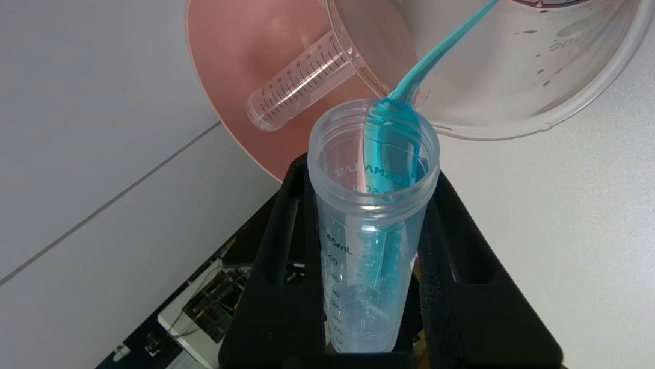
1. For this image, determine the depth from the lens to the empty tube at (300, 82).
9.3 in
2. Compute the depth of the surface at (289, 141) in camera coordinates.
11.2 in
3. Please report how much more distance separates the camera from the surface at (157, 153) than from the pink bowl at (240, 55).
4.9 in
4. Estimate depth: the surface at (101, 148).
12.7 in
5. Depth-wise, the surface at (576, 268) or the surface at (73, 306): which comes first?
the surface at (576, 268)
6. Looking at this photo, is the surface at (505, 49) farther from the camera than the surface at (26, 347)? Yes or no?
no
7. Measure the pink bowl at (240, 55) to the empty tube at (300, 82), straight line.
2.2 in
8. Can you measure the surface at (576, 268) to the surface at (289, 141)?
8.6 in
